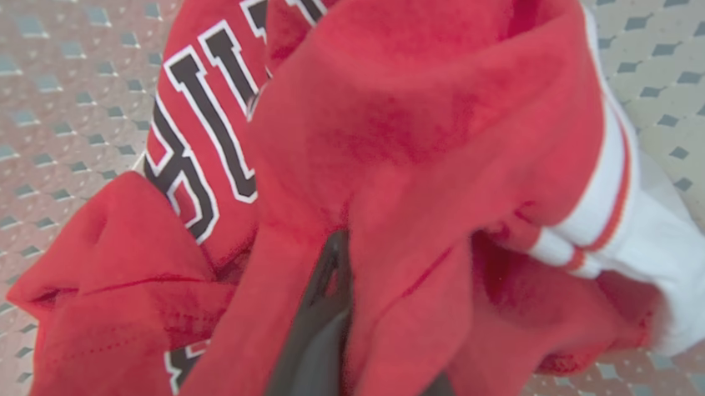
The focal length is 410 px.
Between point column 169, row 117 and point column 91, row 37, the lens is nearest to point column 91, row 37.
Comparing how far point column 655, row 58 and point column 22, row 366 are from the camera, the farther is point column 22, row 366.
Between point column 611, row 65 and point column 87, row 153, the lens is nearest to point column 611, row 65.
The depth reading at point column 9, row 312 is 16.3 centimetres.
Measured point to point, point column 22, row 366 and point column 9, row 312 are 2.8 centimetres apart.
